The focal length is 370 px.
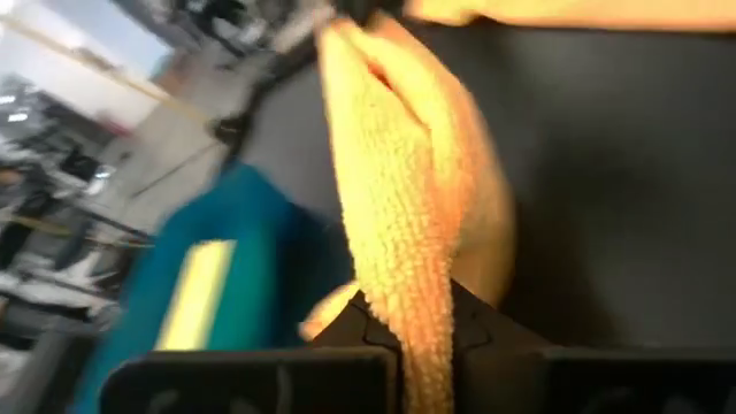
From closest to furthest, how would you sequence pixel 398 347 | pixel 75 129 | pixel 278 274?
pixel 398 347 → pixel 278 274 → pixel 75 129

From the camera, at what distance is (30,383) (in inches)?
72.86

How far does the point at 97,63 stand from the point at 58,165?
1497mm

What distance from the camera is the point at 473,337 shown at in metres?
0.06

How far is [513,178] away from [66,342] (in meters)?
2.53

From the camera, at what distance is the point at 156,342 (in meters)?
0.40

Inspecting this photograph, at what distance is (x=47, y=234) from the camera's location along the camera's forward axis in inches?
97.37

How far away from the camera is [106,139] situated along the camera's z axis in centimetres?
512.8

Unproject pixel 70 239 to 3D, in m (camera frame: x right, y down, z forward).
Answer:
(-2.143, 0.208, 2.624)

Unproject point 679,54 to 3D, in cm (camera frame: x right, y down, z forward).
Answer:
(18.0, -9.1, 21.5)

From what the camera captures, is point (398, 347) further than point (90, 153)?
No

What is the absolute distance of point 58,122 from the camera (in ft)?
15.70

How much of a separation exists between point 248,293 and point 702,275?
288mm

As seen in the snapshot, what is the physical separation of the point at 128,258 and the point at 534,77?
3.00 m

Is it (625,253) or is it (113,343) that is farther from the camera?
(113,343)

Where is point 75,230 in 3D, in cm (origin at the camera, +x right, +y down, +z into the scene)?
(-210.6, 14.2, 261.9)

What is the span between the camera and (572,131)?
0.770ft

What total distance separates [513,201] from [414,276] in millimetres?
176

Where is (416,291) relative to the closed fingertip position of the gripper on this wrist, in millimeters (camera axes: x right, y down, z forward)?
(-1, -2, -33)

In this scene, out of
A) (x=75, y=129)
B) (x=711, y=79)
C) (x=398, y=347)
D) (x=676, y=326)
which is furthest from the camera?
(x=75, y=129)

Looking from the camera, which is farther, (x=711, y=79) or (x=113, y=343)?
(x=113, y=343)

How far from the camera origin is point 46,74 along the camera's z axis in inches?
185.66

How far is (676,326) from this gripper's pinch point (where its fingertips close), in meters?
0.13

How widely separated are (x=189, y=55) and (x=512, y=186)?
21.053 ft

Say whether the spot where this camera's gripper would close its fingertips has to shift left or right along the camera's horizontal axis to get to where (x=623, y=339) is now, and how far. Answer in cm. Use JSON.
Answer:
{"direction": "right", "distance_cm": 10.4}

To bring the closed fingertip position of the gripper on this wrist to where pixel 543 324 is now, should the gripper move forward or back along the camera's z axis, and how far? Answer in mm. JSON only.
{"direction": "forward", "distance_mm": 80}

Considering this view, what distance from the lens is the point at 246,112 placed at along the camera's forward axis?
0.64 meters
